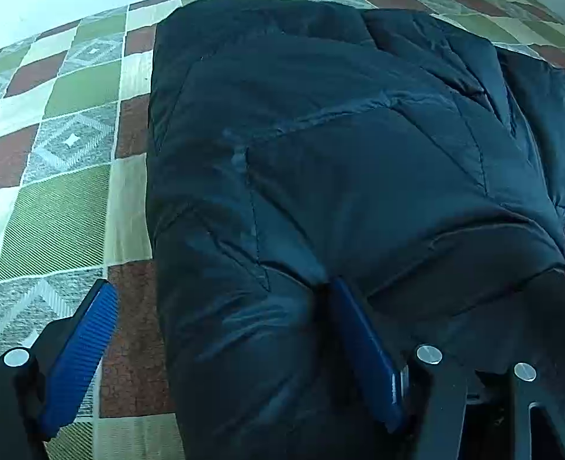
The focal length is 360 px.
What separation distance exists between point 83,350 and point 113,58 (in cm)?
44.2

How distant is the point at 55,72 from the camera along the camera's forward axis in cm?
39.5

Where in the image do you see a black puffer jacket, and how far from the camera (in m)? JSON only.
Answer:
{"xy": [340, 137], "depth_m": 0.134}

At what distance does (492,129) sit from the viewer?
146 millimetres

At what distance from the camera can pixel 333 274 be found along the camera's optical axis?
119 mm

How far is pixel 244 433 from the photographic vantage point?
0.287 ft

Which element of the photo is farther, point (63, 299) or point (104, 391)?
point (63, 299)

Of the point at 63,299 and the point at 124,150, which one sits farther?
the point at 124,150

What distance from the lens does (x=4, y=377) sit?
55 millimetres

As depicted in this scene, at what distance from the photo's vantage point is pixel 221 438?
87 millimetres

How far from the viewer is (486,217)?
125 mm

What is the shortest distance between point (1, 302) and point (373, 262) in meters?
0.24

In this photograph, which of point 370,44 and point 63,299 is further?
point 63,299

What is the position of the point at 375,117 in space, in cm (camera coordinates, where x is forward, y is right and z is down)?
(13.9, 3.9, -4.4)

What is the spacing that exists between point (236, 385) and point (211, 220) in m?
0.05

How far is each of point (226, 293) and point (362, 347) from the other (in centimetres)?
4.4

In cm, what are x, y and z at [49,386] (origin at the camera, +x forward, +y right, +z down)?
(6.1, -4.8, 3.6)

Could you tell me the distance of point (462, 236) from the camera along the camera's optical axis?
0.12 meters
